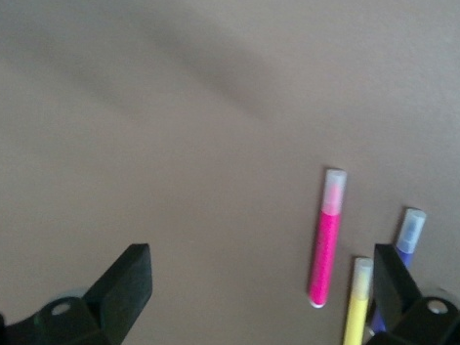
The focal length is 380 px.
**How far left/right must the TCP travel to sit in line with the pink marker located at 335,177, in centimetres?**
4.9 cm to the right

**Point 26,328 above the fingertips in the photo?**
no

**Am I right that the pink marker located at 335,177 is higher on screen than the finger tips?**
yes

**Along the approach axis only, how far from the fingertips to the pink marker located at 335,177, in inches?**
5.5 in

